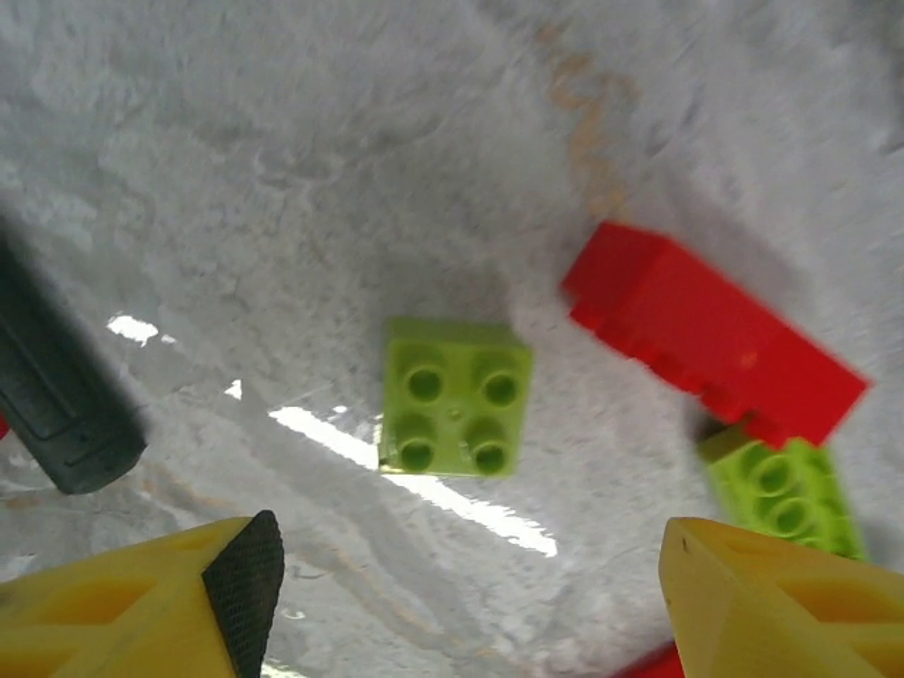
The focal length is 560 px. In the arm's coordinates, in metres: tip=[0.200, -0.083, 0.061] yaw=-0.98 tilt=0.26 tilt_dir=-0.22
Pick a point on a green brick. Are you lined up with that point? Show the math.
Green brick: at (456, 377)
Where the gripper would land: (440, 462)
Offset right in the picture ≈ 0.004 m
Offset up in the picture ≈ 0.019 m
Picture right, in the arm's axes = (cos(yaw), sin(yaw)) = (cos(-0.98), sin(-0.98)) = (0.557, -0.830)
Picture up, in the arm's axes = (-sin(yaw), cos(yaw)) = (0.830, 0.557)
Move = offset right · picture right + offset up · picture up = 0.004 · (0.557, -0.830) + 0.019 · (0.830, 0.557) = (0.018, 0.007) m
Target = tip + move = (0.200, -0.083) + (0.018, 0.007) = (0.218, -0.076) m
Length of the move = √(0.018² + 0.007²) = 0.019 m
Lined up (within 0.02 m)? 0.019 < 0.02, so yes
